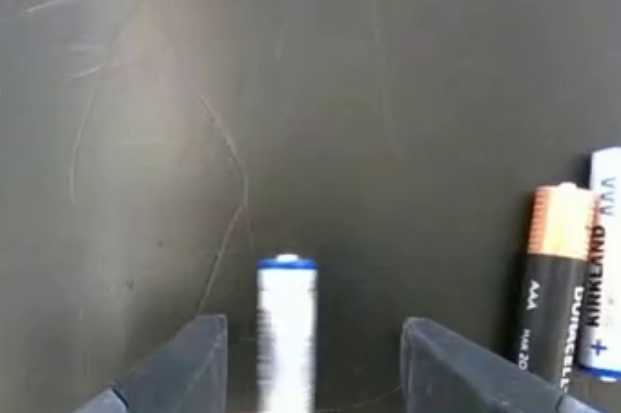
how far forward must the claw go to be level with the copper-topped battery at column 567, row 202
Answer: 0.007 m.
Please say distance from gripper finger tip until the white battery at column 286, row 273.
Answer: 0.015 m.
Determine, in the wrist camera frame, whether the TCP must shift up or down to point straight at the copper-topped battery at column 567, row 202.
(A) up
(B) down
Answer: A
In image space from the wrist cam, does the gripper go up or down toward the dark copper-tipped battery at column 554, row 266?
(A) up
(B) down
Answer: A
